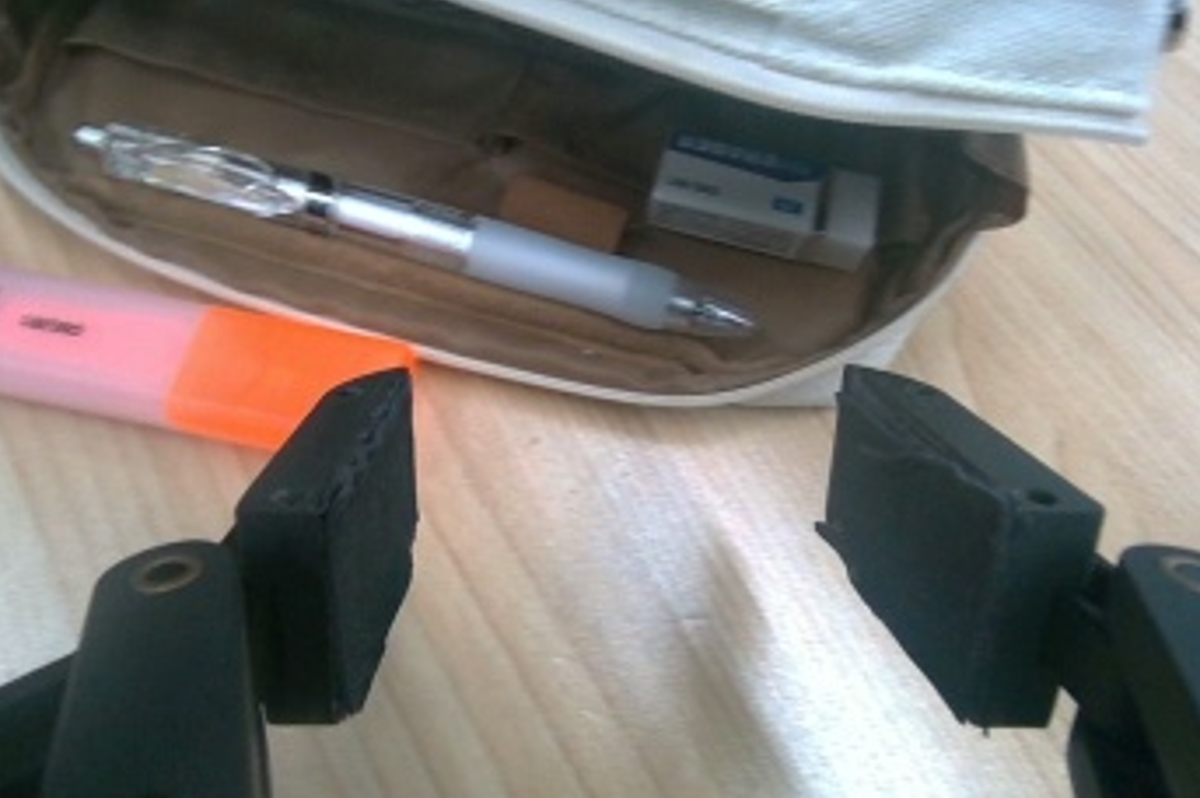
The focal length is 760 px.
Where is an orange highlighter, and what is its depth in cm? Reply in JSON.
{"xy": [96, 344], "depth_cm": 14.1}
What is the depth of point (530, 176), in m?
0.162
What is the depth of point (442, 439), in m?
0.150
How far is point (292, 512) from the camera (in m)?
0.066
